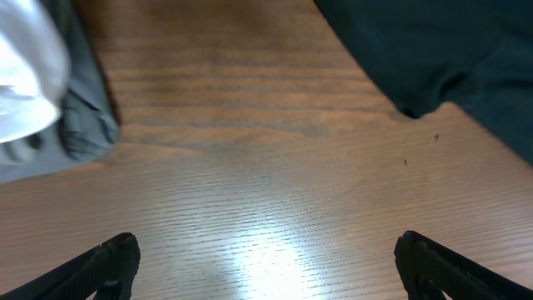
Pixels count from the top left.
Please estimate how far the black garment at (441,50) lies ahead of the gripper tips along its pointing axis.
Approximately 18.8 cm
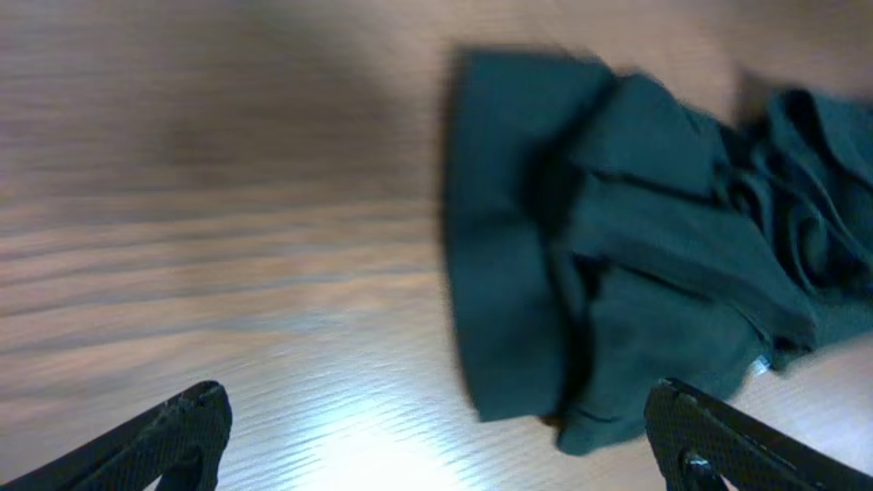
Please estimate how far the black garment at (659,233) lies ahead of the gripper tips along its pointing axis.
Approximately 11.3 cm
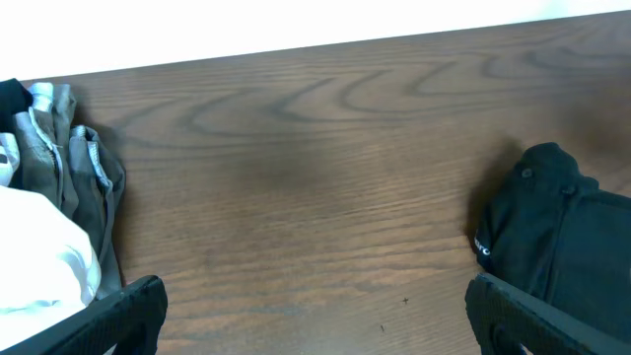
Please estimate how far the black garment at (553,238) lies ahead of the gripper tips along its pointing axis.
Approximately 21.5 cm
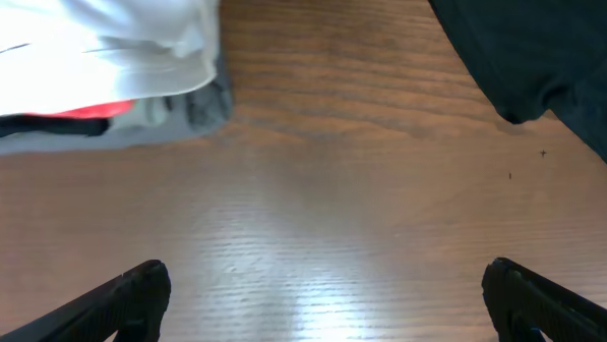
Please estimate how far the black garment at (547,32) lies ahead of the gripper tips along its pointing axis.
Approximately 24.1 cm
